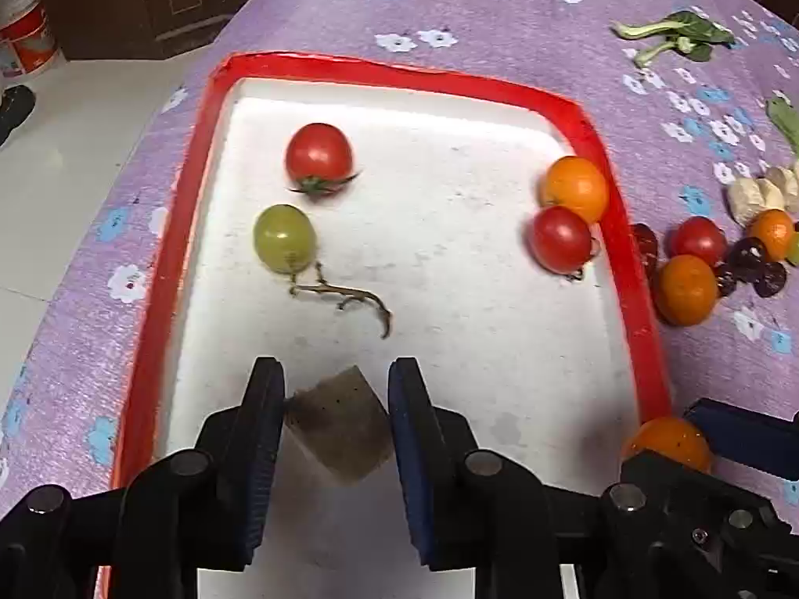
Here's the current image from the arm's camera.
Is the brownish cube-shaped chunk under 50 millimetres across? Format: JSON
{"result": true}
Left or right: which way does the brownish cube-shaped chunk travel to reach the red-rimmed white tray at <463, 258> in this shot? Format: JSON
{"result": "right"}
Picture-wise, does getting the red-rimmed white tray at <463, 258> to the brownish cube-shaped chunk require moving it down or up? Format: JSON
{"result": "down"}
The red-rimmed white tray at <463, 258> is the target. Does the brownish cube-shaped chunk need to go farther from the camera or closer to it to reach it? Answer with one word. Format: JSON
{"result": "farther"}
